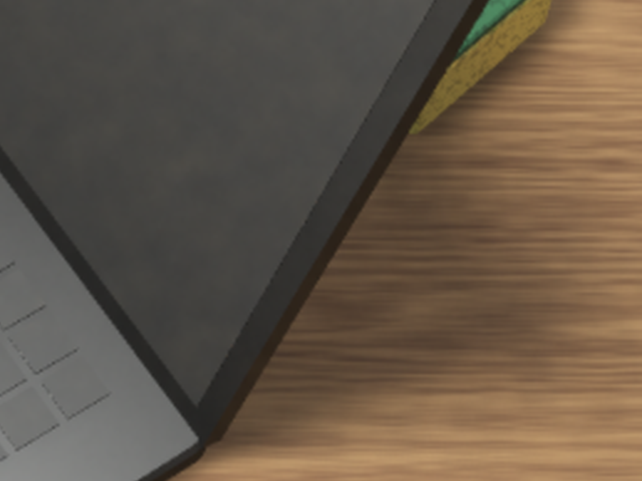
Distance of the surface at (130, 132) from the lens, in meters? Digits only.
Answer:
0.621
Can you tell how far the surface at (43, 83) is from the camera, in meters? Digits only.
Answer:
0.647
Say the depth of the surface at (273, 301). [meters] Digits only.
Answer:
0.592
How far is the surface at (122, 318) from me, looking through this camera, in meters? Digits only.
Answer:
0.650
